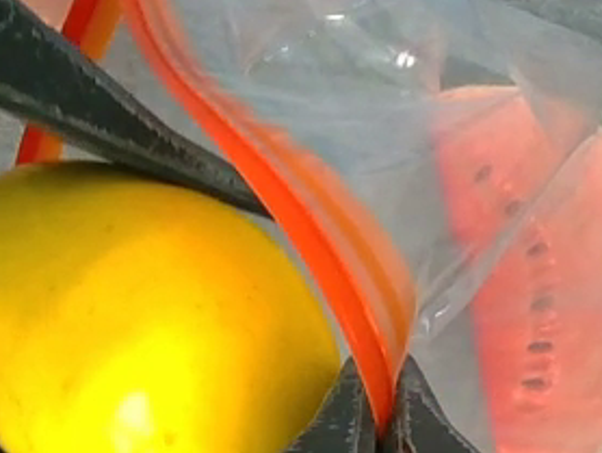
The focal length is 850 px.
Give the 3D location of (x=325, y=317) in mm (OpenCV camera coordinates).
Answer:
(5, 16, 152)

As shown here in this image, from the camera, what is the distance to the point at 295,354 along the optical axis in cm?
13.9

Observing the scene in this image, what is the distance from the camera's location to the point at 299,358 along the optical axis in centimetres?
13.9

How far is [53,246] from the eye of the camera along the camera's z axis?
146 mm

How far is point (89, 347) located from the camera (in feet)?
0.433

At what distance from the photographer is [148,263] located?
139 mm

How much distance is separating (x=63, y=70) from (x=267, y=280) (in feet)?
0.165

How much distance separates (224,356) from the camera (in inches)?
5.19

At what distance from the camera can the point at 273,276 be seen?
14.7cm

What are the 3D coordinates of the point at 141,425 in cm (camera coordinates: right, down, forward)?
(-2.3, 3.0, 12.7)

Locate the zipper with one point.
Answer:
[284,191]

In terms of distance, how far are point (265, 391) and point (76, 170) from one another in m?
0.060

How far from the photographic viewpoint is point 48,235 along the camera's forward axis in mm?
149

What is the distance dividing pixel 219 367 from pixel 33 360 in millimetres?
30
